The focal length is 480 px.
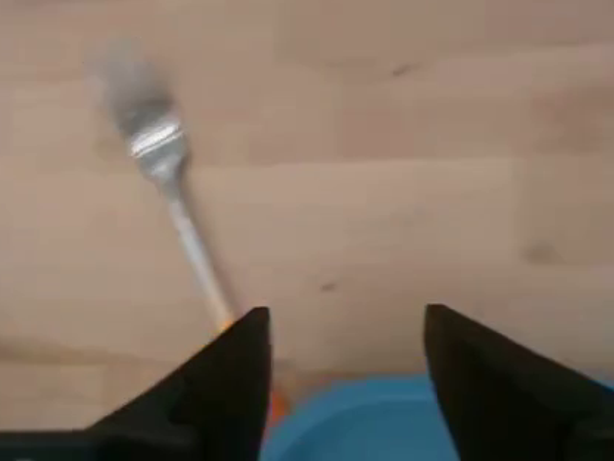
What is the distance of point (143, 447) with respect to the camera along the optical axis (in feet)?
0.134

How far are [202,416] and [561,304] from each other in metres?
0.184

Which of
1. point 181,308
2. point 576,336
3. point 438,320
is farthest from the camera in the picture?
point 181,308

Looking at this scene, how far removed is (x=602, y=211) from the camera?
0.651 feet

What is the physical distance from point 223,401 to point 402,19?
0.644 feet

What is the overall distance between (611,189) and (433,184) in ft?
0.237

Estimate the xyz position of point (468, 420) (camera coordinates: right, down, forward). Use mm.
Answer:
(28, 33, 83)

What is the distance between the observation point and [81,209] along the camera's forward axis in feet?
0.764

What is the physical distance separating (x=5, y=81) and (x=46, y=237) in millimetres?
84

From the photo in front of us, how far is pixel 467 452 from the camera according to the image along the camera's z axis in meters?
0.084

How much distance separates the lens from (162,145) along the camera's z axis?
22.7 centimetres

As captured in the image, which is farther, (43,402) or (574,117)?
(43,402)

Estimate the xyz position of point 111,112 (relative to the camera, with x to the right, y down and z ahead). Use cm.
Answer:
(-9.6, -5.8, 23.2)

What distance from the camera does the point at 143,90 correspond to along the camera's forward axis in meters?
0.230

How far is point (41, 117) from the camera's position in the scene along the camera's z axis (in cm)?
23.8

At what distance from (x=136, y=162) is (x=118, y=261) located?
49mm

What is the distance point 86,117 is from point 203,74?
2.50 inches

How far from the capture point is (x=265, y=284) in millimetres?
218

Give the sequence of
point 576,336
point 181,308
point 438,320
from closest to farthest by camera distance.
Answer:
point 438,320 < point 576,336 < point 181,308

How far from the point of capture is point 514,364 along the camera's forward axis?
7.4cm

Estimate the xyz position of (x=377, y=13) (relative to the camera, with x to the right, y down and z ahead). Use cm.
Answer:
(3.1, -9.7, 21.5)

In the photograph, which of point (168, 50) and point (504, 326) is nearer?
point (504, 326)
